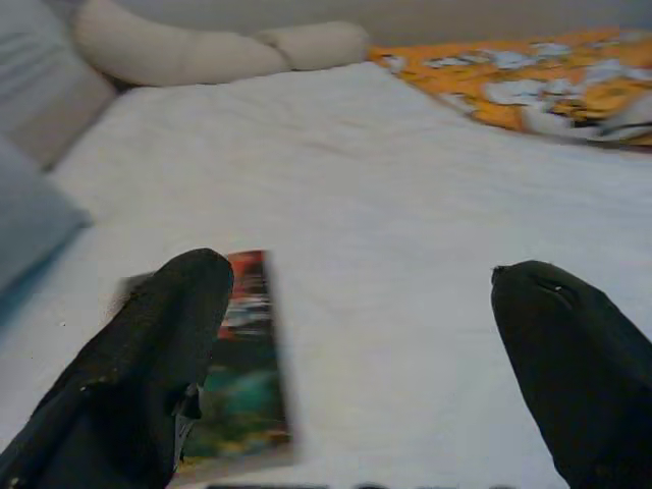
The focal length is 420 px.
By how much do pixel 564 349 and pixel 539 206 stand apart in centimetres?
49.5

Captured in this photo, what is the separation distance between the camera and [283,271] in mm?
436

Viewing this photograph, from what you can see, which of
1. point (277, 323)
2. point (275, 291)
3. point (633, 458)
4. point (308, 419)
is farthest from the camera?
point (275, 291)

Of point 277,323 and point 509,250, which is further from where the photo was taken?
point 509,250

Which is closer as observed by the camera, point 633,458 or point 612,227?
point 633,458

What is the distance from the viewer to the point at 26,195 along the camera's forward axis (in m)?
0.433

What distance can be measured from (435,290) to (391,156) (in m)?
0.318

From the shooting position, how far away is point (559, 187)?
54.7cm

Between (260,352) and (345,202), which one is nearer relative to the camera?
(260,352)

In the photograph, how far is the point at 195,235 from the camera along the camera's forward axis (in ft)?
1.644

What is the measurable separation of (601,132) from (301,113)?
0.532 metres

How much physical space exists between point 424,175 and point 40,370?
1.626ft

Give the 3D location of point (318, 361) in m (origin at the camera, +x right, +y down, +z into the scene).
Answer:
(-0.009, 0.096, 0.342)

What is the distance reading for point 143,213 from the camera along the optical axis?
0.552m

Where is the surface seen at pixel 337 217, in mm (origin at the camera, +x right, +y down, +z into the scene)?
(11, -33, 521)

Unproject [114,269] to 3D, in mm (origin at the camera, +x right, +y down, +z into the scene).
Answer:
(-232, 28, 452)

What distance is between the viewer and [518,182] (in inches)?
22.21

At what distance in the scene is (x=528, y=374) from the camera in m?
0.084

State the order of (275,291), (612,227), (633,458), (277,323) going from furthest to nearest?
(612,227), (275,291), (277,323), (633,458)

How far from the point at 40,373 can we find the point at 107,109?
31.28 inches

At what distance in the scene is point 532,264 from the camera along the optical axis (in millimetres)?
91

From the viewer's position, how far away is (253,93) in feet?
3.254

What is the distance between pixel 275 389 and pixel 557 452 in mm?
253
